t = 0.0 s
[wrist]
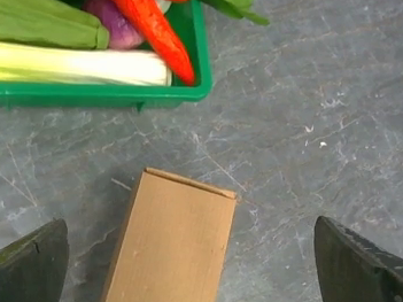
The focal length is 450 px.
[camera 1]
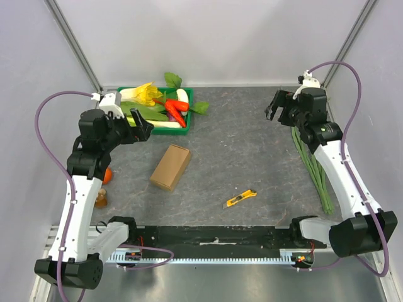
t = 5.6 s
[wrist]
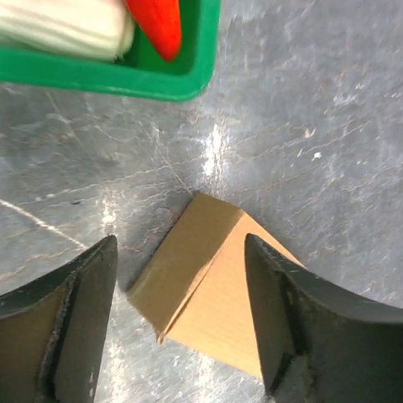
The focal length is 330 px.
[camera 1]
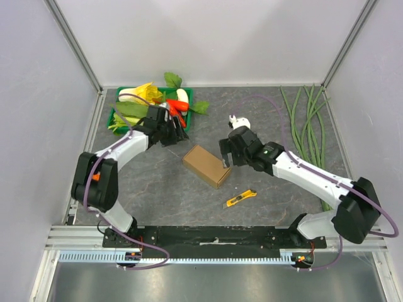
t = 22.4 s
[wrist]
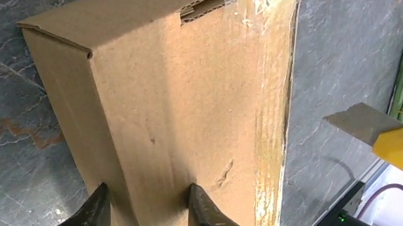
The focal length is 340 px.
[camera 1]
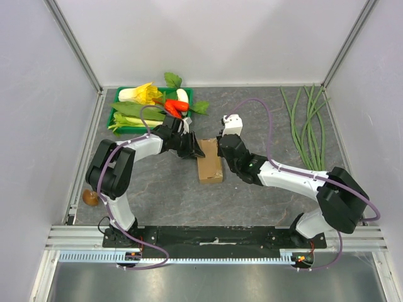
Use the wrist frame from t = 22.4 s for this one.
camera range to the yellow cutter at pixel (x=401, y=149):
4.9 in
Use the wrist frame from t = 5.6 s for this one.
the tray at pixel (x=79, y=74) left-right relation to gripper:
left
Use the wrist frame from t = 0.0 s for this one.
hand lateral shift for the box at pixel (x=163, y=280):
1.0 in to the left
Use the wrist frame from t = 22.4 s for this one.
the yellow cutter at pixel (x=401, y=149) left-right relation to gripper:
right
